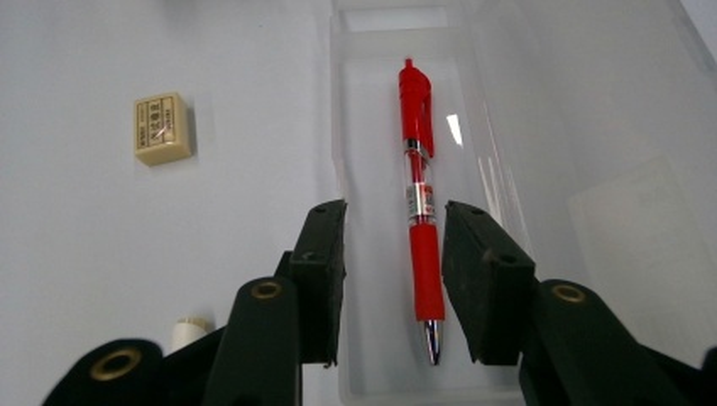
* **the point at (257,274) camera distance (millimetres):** 160
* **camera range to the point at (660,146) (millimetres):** 180
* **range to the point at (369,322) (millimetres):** 151
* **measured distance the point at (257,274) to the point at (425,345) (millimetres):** 76
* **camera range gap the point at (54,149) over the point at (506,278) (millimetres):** 117
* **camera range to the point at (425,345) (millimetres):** 143
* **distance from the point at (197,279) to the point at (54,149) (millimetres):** 109
